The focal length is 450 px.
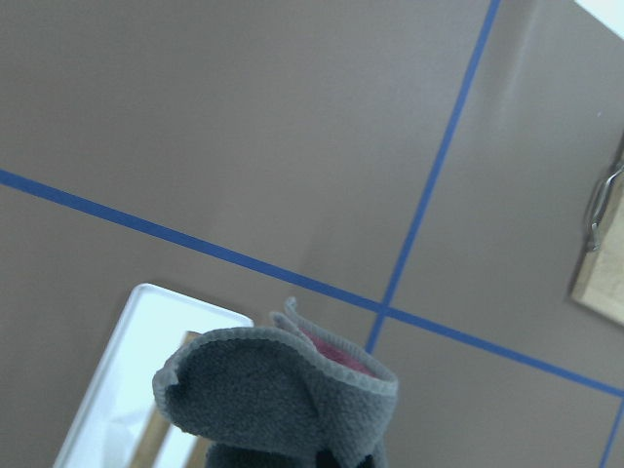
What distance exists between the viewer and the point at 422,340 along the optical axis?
0.490 m

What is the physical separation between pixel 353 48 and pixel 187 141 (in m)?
0.180

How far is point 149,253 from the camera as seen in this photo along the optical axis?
38.3 centimetres

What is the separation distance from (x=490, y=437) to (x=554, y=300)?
0.592 ft

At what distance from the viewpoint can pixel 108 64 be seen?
359mm

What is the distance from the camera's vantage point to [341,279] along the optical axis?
1.473 ft

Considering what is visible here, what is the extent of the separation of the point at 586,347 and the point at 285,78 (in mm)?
500

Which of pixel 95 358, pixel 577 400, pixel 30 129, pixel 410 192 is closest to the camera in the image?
pixel 30 129

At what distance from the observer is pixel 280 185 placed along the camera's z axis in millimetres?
418

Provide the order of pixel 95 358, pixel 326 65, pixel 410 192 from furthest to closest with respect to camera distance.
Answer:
1. pixel 410 192
2. pixel 326 65
3. pixel 95 358

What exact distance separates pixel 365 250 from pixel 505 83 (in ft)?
0.801

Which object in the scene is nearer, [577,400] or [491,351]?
[491,351]

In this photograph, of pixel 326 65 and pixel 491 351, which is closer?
pixel 326 65

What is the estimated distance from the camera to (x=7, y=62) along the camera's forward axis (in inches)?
13.19

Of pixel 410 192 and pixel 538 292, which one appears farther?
pixel 538 292

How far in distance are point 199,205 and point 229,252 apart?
0.049 m

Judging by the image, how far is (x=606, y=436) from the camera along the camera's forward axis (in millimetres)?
613

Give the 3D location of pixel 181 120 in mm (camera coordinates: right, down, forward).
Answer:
(-110, -98, 382)

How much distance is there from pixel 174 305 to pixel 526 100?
0.433 meters

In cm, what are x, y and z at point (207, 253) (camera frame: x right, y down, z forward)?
(-9.3, 1.4, 40.0)

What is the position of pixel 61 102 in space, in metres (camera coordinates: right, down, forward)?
(-0.194, -0.104, 0.350)

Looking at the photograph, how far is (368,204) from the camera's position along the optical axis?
0.451 metres

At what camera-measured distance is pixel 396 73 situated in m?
0.448
